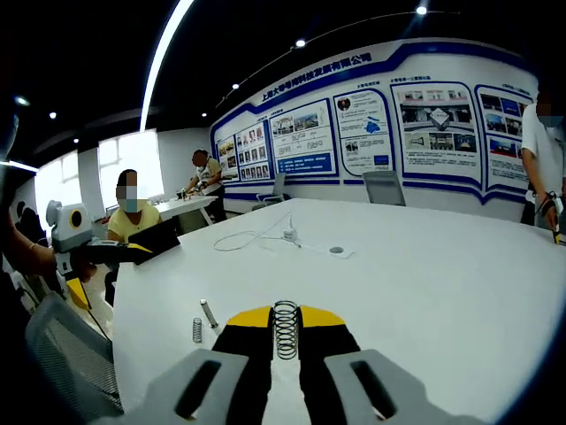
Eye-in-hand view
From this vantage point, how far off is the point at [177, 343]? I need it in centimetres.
Approximately 22.4 centimetres.
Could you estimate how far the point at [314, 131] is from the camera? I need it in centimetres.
Maybe 234.0 centimetres.
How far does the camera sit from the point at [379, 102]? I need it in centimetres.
Depth: 159.2 centimetres.
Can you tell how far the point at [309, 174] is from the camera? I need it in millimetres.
Its depth is about 2647 millimetres.
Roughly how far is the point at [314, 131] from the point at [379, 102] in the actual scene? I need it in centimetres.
They're about 100.5 centimetres apart.
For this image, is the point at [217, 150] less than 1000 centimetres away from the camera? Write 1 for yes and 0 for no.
1
